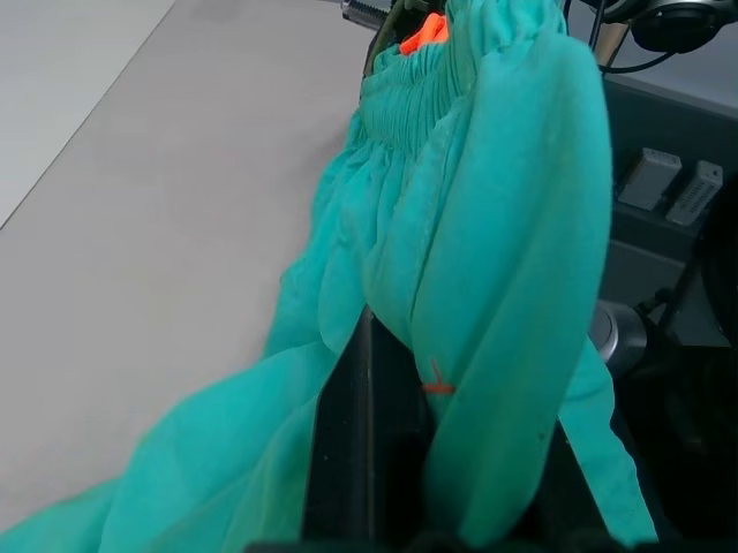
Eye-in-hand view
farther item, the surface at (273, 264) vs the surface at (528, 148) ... the surface at (273, 264)
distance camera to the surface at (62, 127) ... 38cm
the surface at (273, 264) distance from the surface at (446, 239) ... 25cm
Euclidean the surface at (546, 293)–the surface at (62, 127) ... 45cm
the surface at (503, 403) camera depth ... 6cm
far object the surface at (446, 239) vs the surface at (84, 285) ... the surface at (84, 285)
